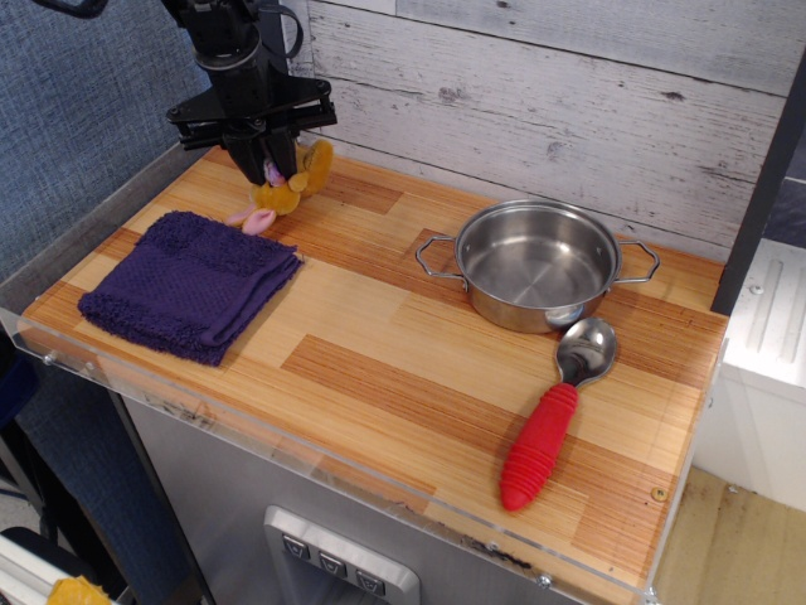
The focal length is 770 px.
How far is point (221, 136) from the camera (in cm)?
47.8
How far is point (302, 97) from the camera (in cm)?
46.7
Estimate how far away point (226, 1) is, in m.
0.397
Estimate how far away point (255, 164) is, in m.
0.502
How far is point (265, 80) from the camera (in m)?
0.458
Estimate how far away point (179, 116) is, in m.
0.470
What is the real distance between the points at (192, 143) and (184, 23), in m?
0.088
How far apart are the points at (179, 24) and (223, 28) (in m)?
0.027
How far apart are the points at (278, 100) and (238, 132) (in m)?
0.036
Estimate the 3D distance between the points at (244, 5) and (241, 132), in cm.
9.5
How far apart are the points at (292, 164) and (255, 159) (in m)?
0.025
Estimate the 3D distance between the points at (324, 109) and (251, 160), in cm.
5.9
